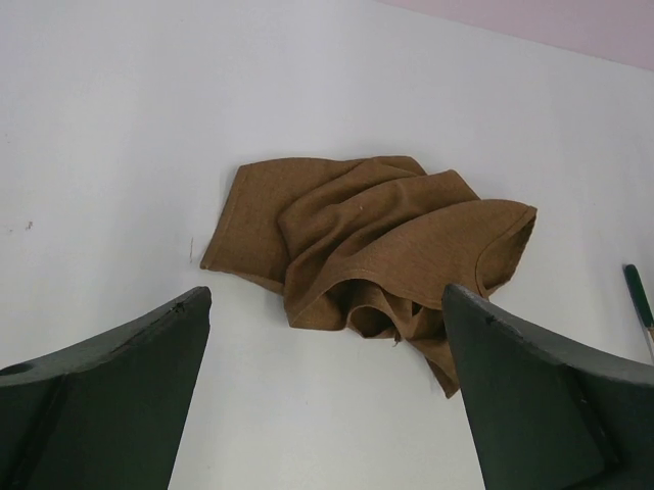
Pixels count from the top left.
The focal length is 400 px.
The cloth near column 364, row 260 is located 184 mm from the end effector's fingertips.
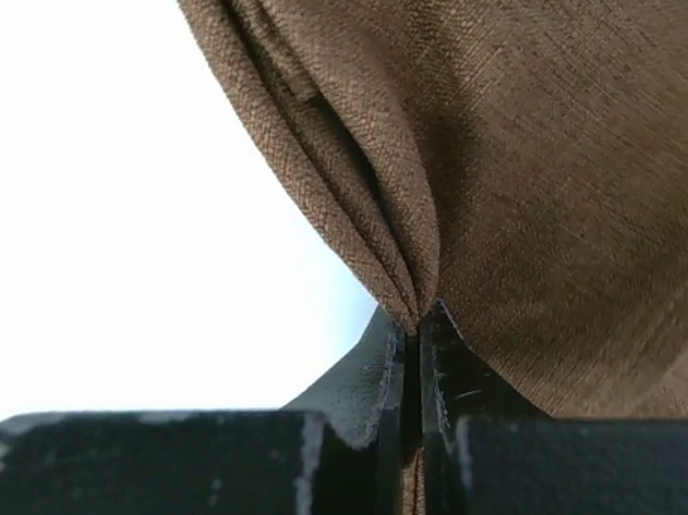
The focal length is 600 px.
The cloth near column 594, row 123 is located 65 mm from the end effector's fingertips.
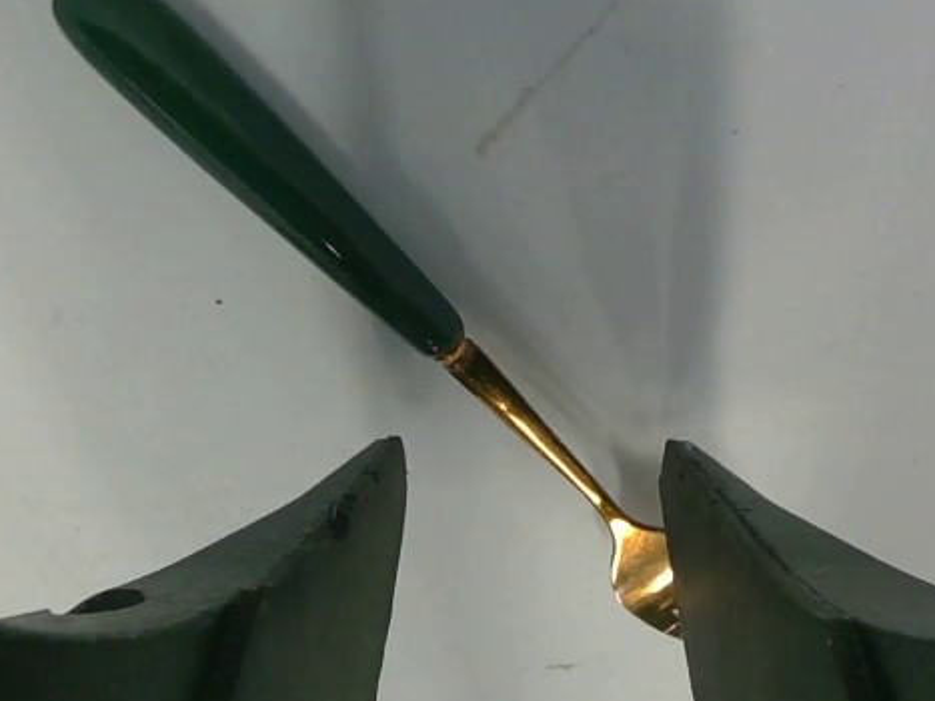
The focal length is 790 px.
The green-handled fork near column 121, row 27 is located 99 mm from the end effector's fingertips.
